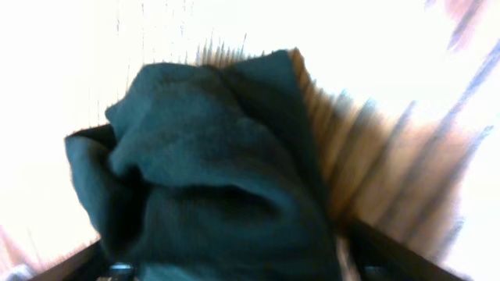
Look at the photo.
> In the gripper's frame of reference, is the cloth located at (211, 163) up or down from the jaws' axis, and how much in centimeters? A rough figure will do. Answer in JSON. Use signs: + is down.
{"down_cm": -3}
> how far is the cloth located at (211, 163) off the gripper centerline, left or right in centimeters? A rough figure will do. Answer in JSON. Positive means right.
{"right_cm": -1}
